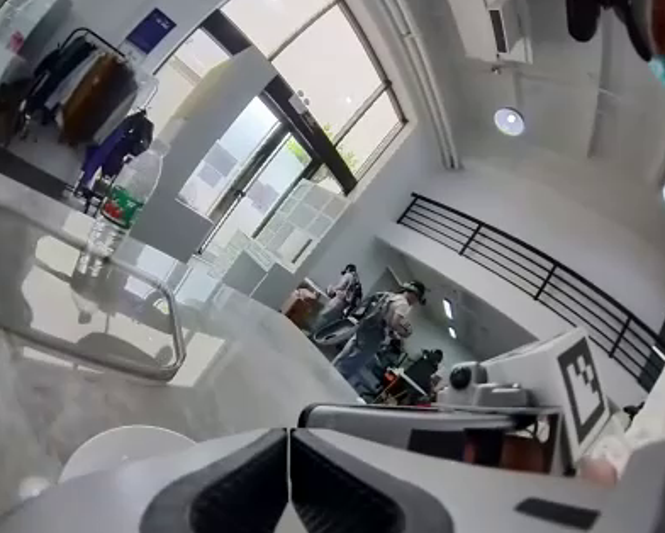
* **camera range to point [151, 258] (feet):** 1.6
* **lens-to-point [377, 133] distance (feet):** 15.5
* **point [472, 172]-point [82, 314] closer to camera:** point [82, 314]
